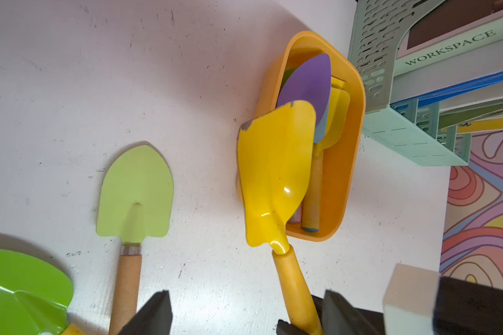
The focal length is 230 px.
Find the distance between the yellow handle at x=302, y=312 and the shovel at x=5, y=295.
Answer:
approximately 0.254 meters
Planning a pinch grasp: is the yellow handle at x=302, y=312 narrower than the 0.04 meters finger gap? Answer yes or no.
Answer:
yes
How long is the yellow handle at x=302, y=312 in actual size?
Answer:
approximately 0.068 meters
